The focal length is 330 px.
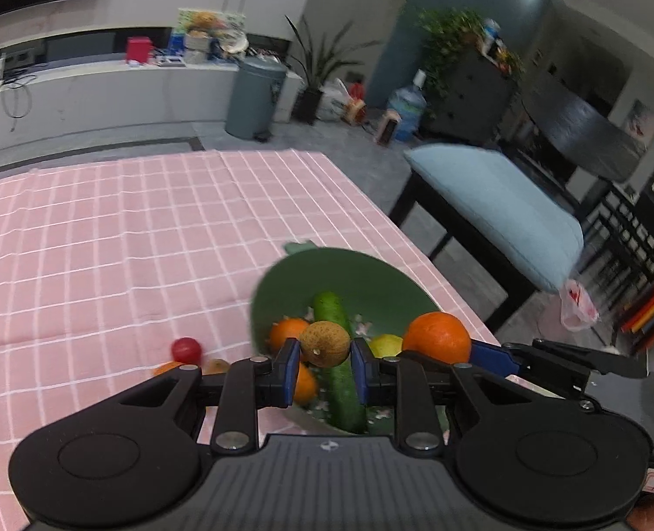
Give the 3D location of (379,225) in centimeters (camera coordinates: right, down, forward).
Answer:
(9.0, -7.0, 55.1)

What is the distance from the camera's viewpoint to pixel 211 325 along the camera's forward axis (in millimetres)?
314

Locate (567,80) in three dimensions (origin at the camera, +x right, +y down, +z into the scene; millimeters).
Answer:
(3408, -2645, 3070)

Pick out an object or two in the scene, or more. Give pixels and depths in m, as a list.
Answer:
- green bowl (349,270): 0.347 m
- small brown fruit (325,343): 0.159 m
- tomato (186,349): 0.263 m
- pink cloth (110,240): 0.341 m

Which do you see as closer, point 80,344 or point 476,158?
point 80,344

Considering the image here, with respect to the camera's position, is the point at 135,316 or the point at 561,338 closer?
the point at 135,316

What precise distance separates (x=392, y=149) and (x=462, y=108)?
1.028m

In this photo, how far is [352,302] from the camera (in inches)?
14.26

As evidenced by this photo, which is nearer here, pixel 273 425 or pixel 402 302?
pixel 273 425

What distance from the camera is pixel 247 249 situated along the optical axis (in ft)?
1.338

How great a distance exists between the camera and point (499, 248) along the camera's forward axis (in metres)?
0.567

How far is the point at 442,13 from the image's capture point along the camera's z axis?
1866mm

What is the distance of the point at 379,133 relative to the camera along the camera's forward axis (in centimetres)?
204.2

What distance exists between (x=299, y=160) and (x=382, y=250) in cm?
27.0

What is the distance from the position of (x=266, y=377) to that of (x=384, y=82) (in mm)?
2631

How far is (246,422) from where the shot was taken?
0.064m

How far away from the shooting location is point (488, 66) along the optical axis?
218.2 centimetres

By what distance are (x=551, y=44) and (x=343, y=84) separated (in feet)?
10.775
